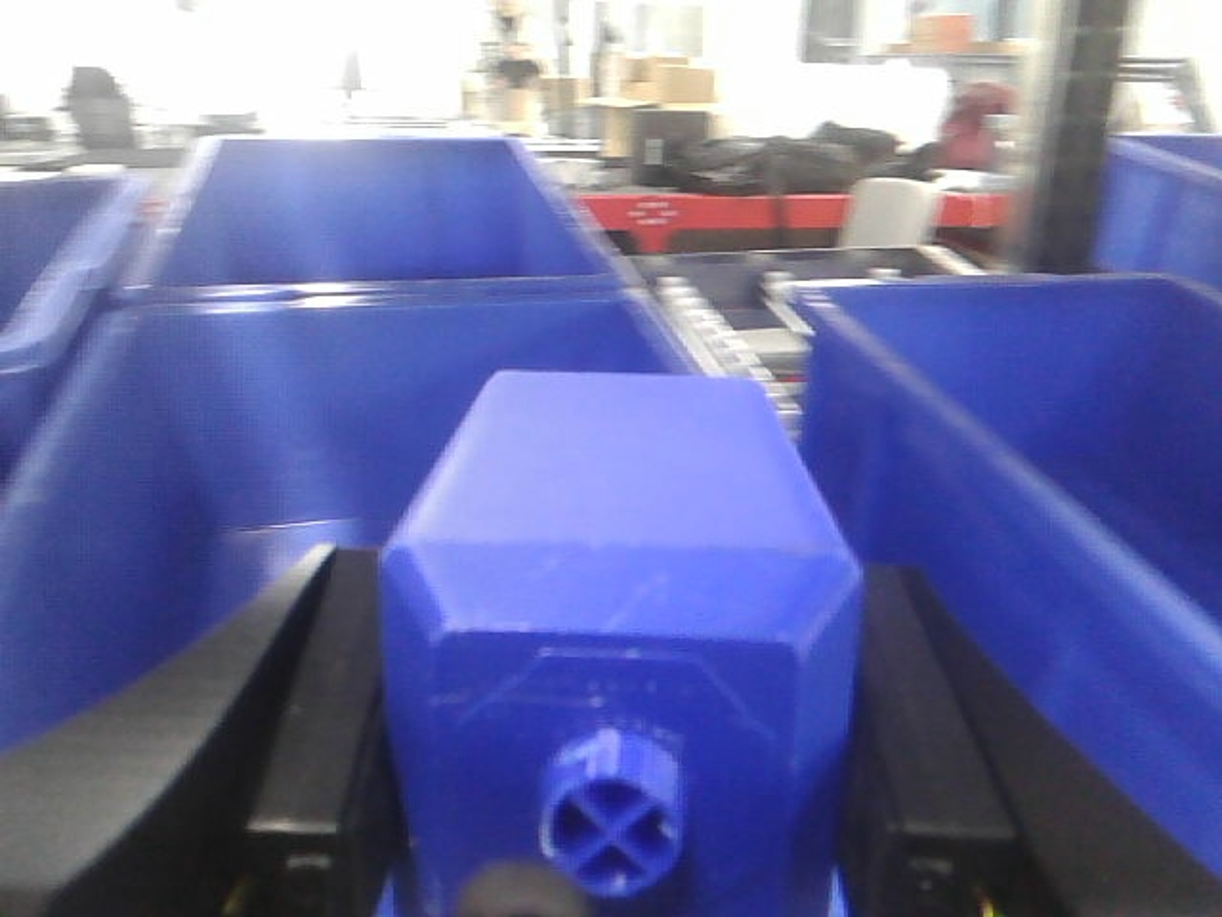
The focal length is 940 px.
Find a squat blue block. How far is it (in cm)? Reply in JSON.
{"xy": [629, 478], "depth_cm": 9.9}
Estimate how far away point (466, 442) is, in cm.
10.9
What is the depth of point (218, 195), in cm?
91.5
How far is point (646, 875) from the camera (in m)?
0.081
